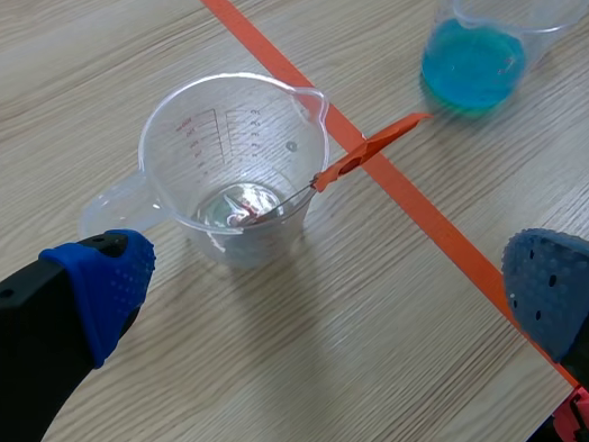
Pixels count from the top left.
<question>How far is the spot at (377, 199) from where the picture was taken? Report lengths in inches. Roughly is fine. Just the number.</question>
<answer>12</answer>
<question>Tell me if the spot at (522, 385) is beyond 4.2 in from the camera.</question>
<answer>Yes</answer>
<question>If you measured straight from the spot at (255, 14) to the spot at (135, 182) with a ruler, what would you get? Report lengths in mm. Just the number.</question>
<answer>243</answer>
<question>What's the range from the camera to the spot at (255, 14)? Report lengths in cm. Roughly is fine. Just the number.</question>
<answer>39</answer>
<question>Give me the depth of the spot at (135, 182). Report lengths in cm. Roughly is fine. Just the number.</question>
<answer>22</answer>
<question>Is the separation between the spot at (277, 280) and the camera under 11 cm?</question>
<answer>No</answer>
